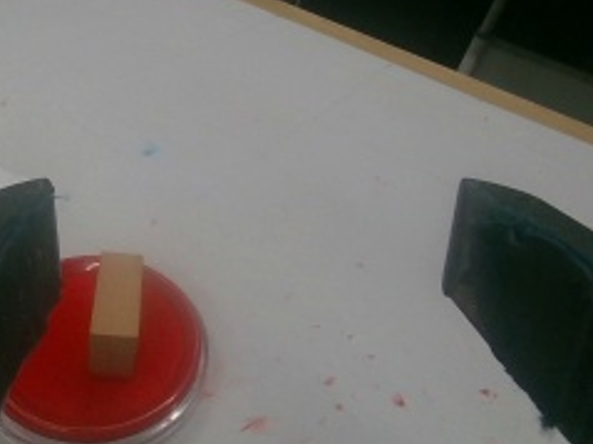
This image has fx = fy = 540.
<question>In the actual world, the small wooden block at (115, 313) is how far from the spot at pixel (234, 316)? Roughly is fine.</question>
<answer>It comes to 7cm.</answer>
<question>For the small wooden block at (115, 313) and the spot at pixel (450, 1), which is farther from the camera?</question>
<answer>Probably the spot at pixel (450, 1).</answer>
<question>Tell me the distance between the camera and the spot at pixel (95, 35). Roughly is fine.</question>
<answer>The camera is 39cm from the spot at pixel (95, 35).</answer>
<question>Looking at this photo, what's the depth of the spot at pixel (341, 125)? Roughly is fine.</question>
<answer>The spot at pixel (341, 125) sits about 38cm away.</answer>
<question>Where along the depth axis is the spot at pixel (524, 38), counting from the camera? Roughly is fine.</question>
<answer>The camera is 169cm from the spot at pixel (524, 38).</answer>
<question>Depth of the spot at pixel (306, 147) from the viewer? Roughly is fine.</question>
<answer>About 34cm from the camera.</answer>
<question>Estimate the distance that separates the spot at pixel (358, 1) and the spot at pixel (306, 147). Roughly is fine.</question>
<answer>Just about 172cm.</answer>
